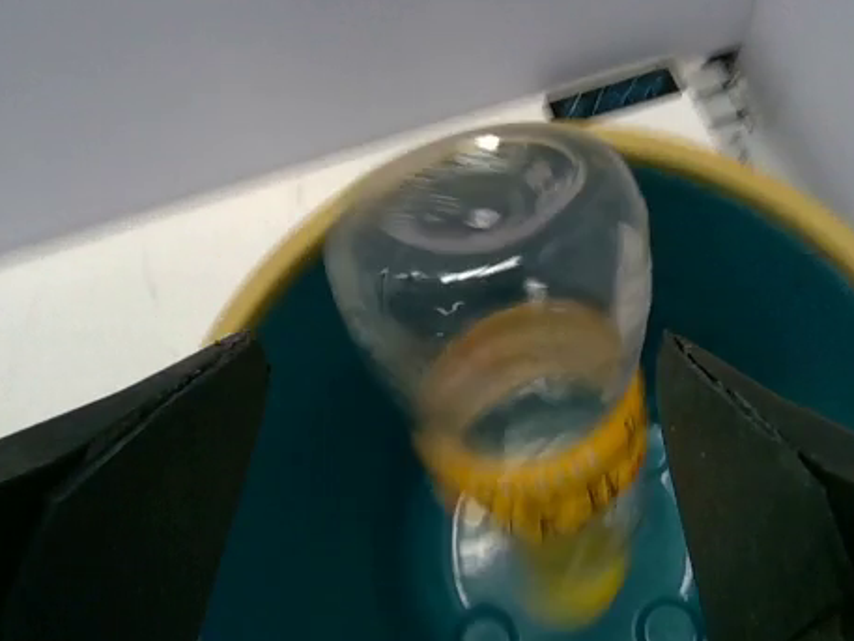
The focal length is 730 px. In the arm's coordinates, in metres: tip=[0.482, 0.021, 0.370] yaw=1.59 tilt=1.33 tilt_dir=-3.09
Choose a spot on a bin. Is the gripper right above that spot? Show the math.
Bin: pixel (316, 623)
Going straight down, the gripper lands at: (549, 533)
Gap right in the image ≈ -0.081 m
Gap up in the image ≈ -0.051 m
Image right, in the arm's axes = (cos(yaw), sin(yaw)) = (cos(1.59), sin(1.59)) = (-0.019, 1.000)
Image up, in the arm's axes = (-sin(yaw), cos(yaw)) = (-1.000, -0.019)
Move = gap right × image right + gap up × image up = -0.081 × (-0.019, 1.000) + (-0.051) × (-1.000, -0.019) = (0.053, -0.080) m
New position = tip + move = (0.482, 0.021) + (0.053, -0.080) = (0.535, -0.059) m
Length of the move = √(0.053² + (-0.080)²) = 0.096 m
Lined up (within 0.02 m)? 0.096 ≥ 0.02, so no
